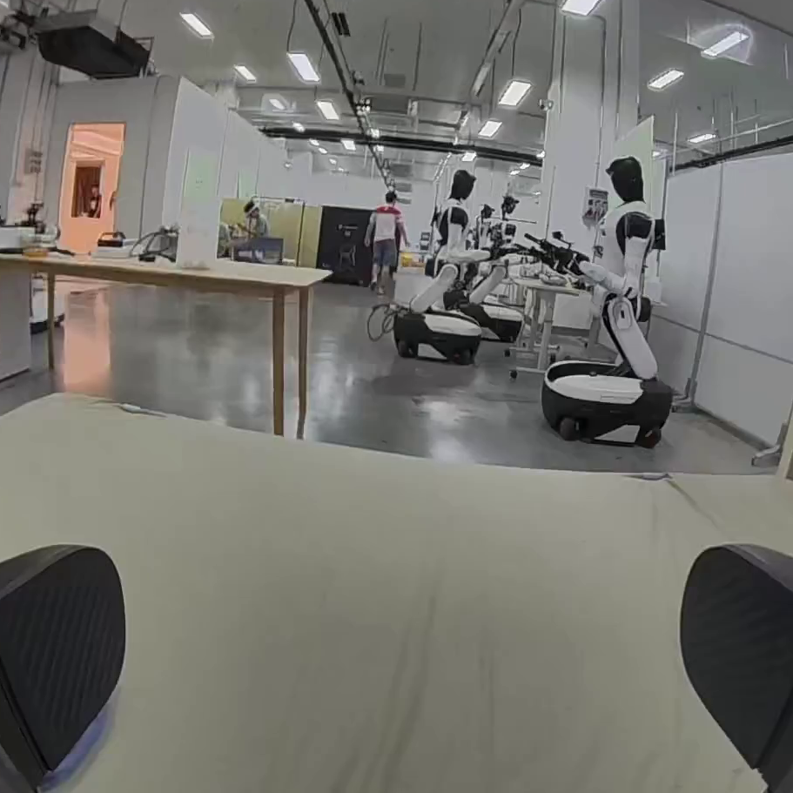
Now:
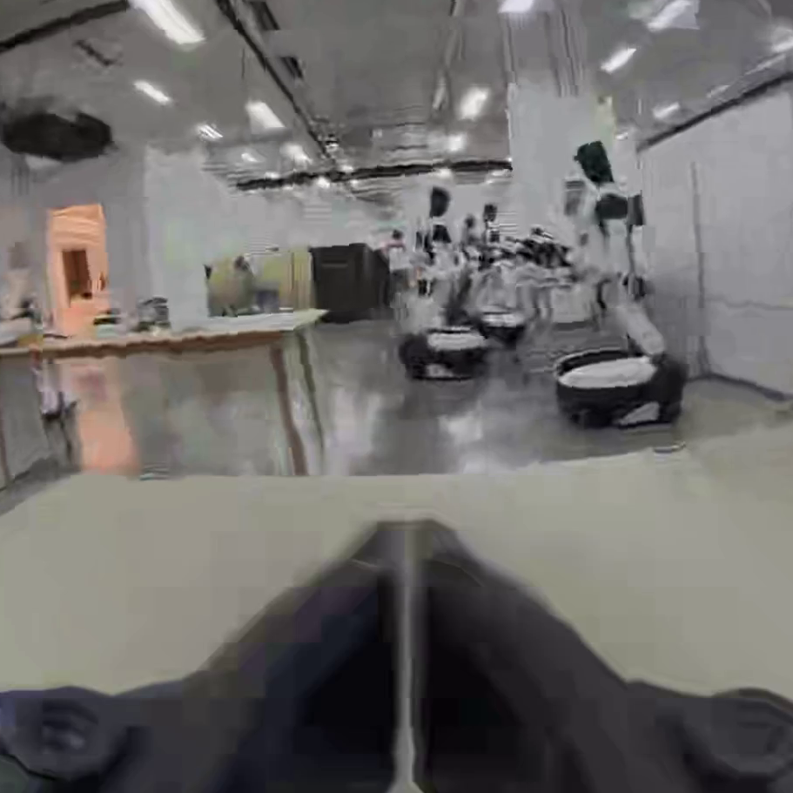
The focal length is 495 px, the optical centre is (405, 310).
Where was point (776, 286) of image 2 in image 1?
[778, 337]
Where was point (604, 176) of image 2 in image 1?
[634, 194]
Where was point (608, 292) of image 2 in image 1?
[613, 307]
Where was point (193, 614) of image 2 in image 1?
[159, 559]
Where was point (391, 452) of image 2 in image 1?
[363, 421]
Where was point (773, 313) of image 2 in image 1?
[770, 363]
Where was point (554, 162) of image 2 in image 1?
[584, 168]
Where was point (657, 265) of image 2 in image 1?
[666, 290]
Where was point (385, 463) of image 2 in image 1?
[355, 432]
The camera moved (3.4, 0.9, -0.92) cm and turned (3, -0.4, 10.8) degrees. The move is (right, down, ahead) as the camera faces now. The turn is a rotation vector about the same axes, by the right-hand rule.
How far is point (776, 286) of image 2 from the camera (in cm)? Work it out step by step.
In image 1: (778, 337)
Lens distortion: too large to triangulate
Depth by eye ~ 235.4 cm
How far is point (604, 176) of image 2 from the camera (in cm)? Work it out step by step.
In image 1: (634, 194)
Lens distortion: too large to triangulate
Depth by eye ~ 249.3 cm
